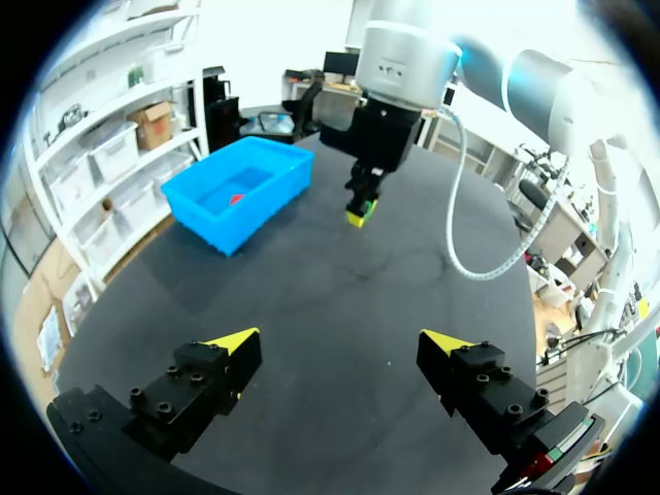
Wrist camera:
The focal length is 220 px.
**Of the point at (x=167, y=333) and the point at (x=281, y=111), which lies nearer to the camera? Tell me briefly.**
The point at (x=167, y=333) is nearer the lens.

**Is the point at (x=340, y=383) farther from the camera than the point at (x=314, y=282)?**
nope

**distance from camera to the point at (x=319, y=408)? Tell me briefly.**
I'd say 172 mm.

